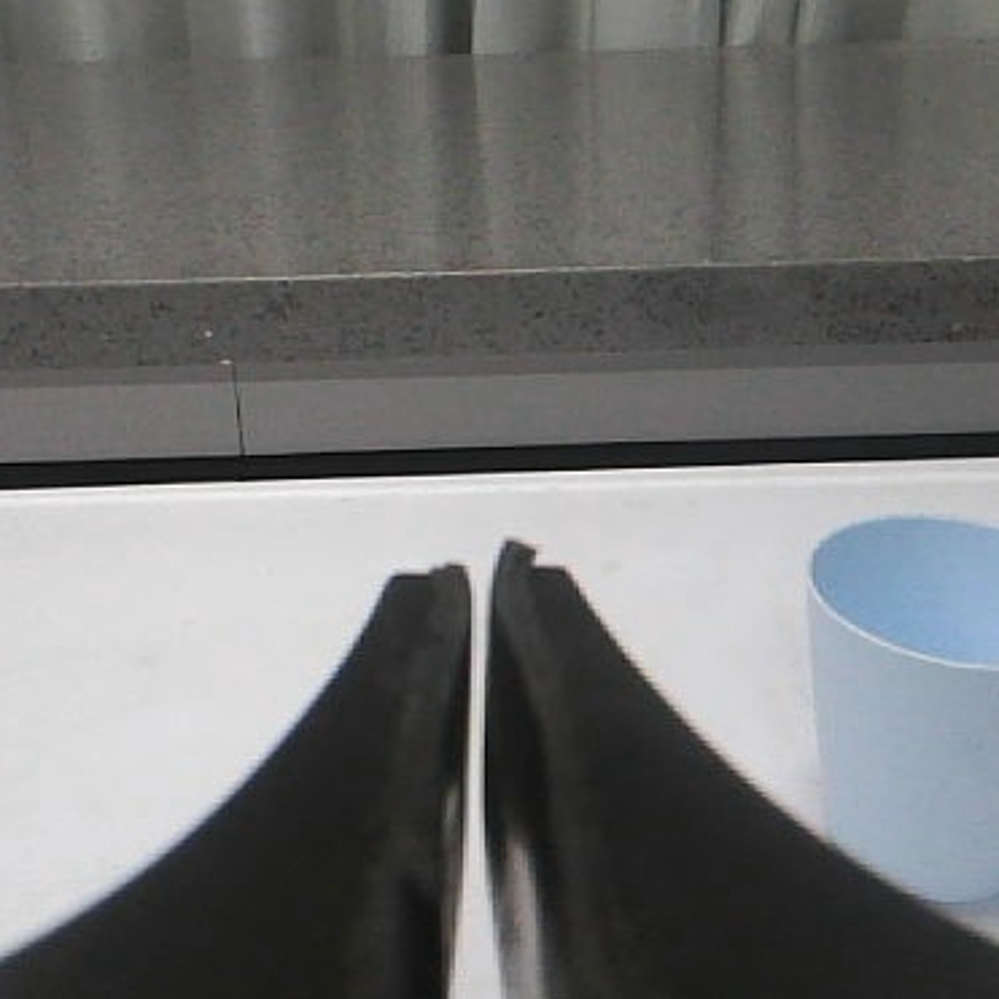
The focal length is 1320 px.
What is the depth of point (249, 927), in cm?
6.2
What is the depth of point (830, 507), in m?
0.56
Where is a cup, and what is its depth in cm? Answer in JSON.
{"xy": [954, 701], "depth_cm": 32.0}
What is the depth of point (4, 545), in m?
0.54
